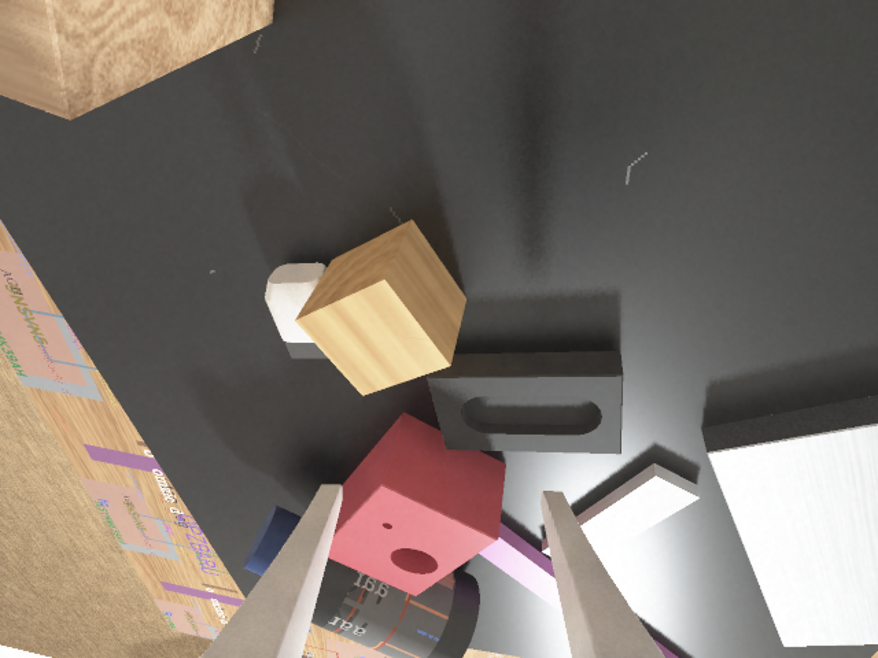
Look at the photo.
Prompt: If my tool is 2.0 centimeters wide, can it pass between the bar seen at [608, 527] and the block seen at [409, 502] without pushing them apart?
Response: yes

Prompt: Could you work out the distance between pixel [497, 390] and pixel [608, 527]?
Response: 9.6 centimeters

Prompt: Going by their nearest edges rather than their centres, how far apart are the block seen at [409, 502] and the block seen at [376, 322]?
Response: 4.3 centimeters

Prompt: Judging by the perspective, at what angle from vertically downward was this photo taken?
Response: 41 deg

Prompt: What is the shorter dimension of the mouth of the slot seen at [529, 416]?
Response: 2.0 centimeters

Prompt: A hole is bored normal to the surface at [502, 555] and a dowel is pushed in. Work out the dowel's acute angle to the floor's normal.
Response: 0 deg

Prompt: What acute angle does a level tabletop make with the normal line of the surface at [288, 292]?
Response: 72 deg

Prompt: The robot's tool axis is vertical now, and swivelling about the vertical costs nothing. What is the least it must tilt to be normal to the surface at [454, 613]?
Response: 75 deg

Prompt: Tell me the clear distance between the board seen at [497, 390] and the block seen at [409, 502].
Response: 0.5 centimeters

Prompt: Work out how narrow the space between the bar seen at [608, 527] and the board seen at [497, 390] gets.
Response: 2.3 centimeters

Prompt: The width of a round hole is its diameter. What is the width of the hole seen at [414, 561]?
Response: 2.0 centimeters

